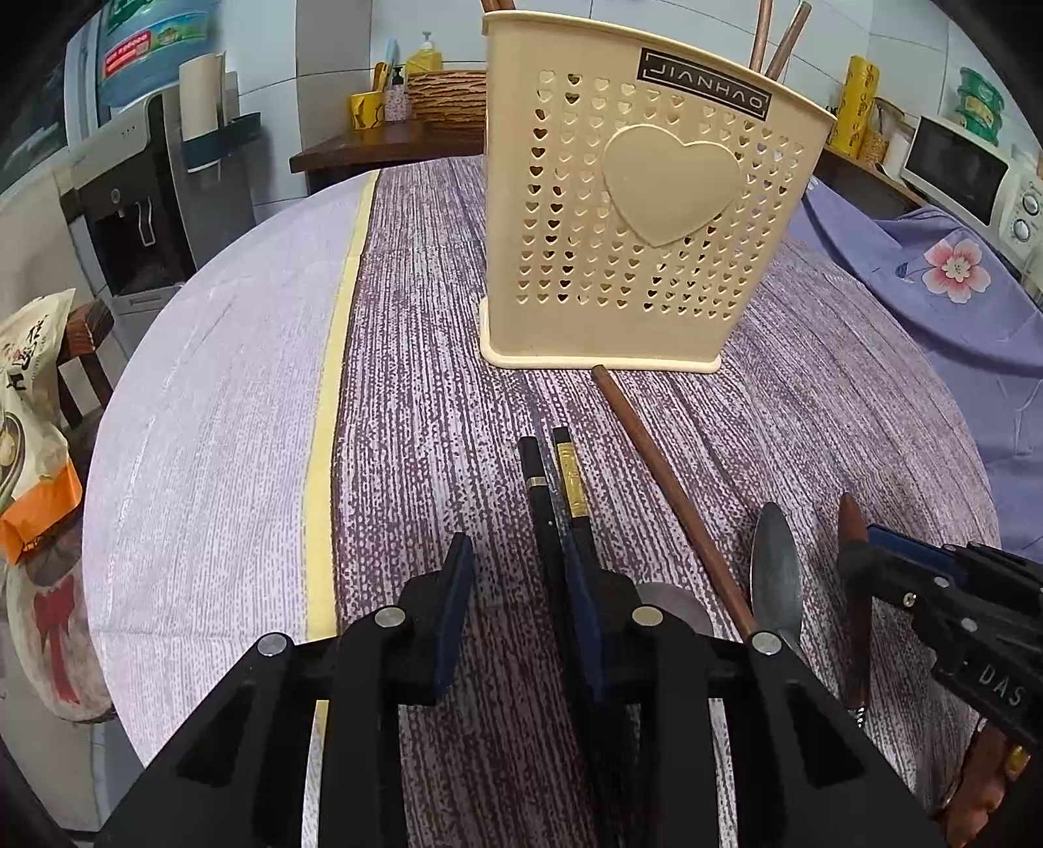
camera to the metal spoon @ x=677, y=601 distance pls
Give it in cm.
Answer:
12.3 cm.
